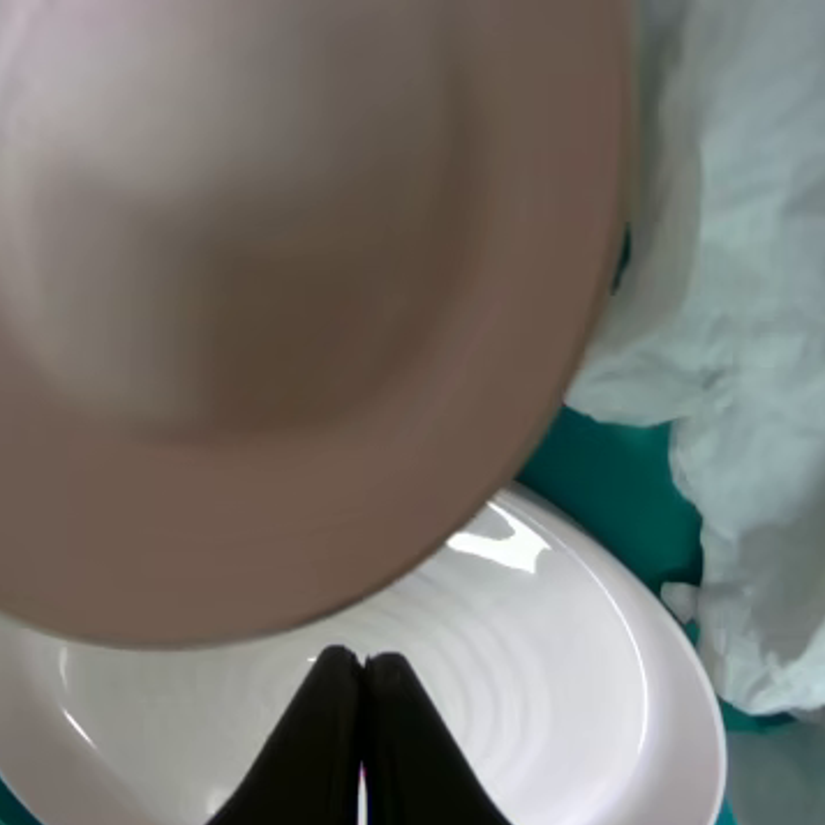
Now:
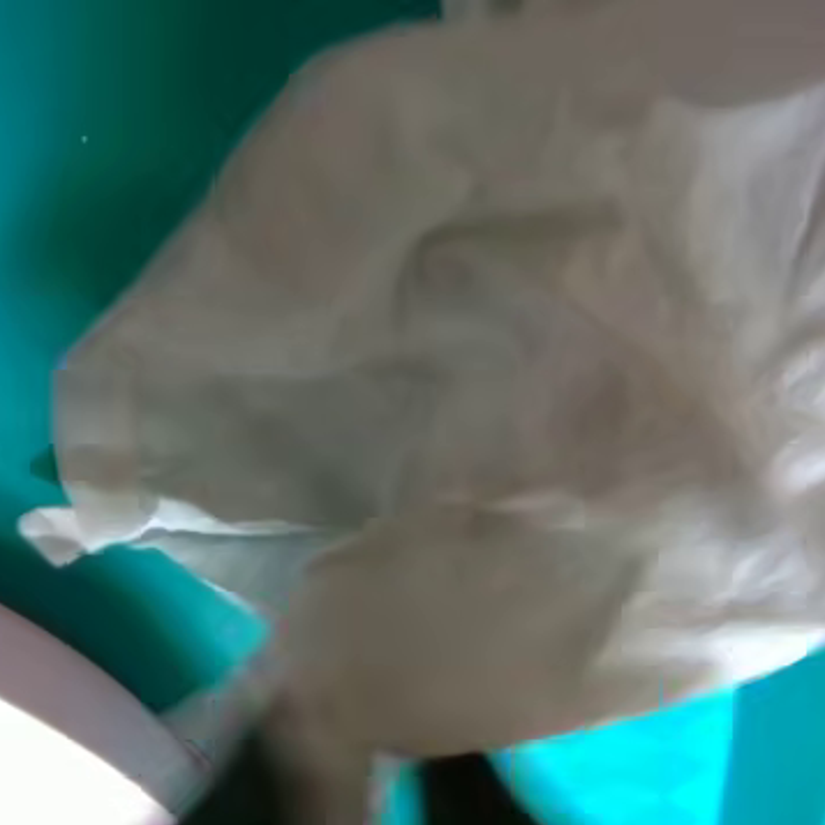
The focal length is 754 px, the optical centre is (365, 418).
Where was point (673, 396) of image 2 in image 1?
out of view
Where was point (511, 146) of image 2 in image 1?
out of view
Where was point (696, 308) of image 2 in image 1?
out of view
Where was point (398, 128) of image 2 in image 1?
out of view
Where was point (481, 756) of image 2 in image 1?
on the gripper
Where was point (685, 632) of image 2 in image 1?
out of view
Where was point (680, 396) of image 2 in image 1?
out of view
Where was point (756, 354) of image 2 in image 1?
out of view
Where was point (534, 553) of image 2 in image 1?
out of view
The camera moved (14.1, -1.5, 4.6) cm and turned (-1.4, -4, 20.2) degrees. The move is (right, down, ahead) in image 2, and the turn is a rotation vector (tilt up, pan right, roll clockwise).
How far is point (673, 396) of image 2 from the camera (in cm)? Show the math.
Match in image 1: out of view, so can't triangulate
Estimated depth ≈ 8.1 cm
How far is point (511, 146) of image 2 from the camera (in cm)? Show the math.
Match in image 1: out of view, so can't triangulate
Estimated depth ≈ 7.8 cm
